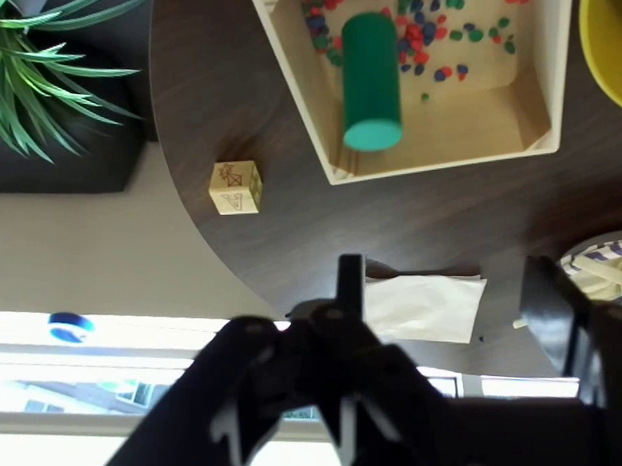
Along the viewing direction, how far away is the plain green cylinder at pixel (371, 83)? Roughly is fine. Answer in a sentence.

The plain green cylinder at pixel (371, 83) has a depth from the camera of 257 mm.

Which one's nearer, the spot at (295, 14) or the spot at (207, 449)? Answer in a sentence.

The spot at (295, 14) and the spot at (207, 449) differ in depth, and the closer of them is the spot at (207, 449).

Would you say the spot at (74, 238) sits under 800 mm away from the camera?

No.

